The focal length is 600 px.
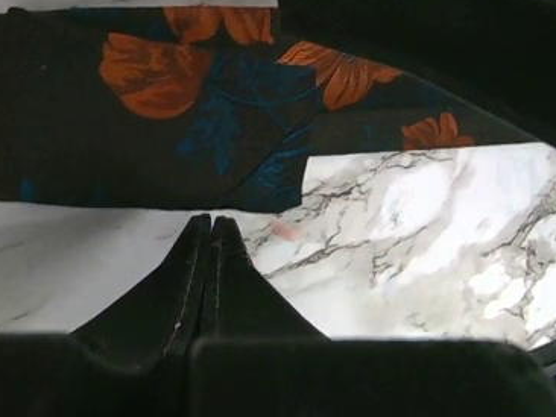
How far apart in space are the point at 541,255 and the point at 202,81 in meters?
0.22

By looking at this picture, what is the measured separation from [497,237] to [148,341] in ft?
0.70

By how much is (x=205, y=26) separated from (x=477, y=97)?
7.4 centimetres

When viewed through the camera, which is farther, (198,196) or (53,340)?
(198,196)

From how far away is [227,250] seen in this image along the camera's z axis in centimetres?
11.9

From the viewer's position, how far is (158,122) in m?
0.11

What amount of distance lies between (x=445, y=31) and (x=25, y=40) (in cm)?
7.6

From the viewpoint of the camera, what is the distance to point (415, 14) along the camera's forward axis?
0.10 meters

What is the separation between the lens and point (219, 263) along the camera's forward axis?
11.1cm

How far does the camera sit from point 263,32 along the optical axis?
0.511ft

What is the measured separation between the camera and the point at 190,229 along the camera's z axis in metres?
0.14

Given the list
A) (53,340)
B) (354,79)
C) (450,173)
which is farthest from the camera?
(450,173)

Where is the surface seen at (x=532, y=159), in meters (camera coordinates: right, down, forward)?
(0.107, -0.021, 0.257)

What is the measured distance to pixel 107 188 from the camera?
0.377 ft

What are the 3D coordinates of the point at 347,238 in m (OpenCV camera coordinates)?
(0.024, 0.010, 0.212)

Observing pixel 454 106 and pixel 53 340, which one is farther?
pixel 454 106

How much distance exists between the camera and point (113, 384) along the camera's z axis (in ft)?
0.14

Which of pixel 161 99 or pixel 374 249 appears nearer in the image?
pixel 161 99

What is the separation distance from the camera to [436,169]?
0.23 m

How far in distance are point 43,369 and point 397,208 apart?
195 millimetres

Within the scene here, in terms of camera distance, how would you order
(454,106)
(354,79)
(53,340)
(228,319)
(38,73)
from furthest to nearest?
(454,106)
(354,79)
(38,73)
(228,319)
(53,340)

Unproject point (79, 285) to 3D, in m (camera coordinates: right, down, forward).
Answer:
(-0.054, 0.021, 0.162)
